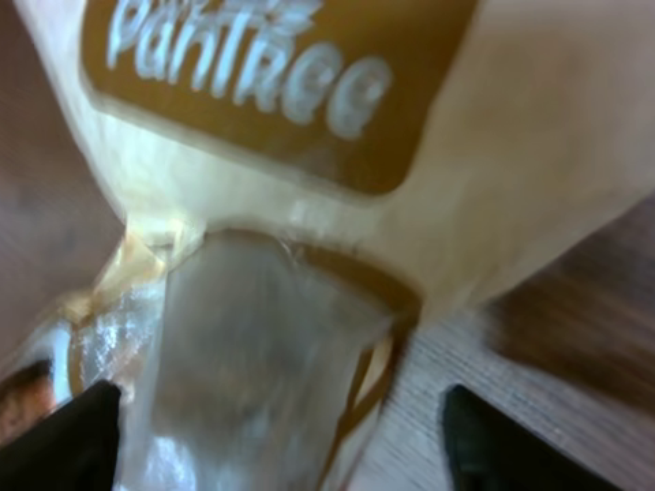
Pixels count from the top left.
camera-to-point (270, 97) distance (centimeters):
6.8
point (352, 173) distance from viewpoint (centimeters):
6.6
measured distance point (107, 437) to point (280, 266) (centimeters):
5.0
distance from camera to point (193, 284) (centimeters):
9.2
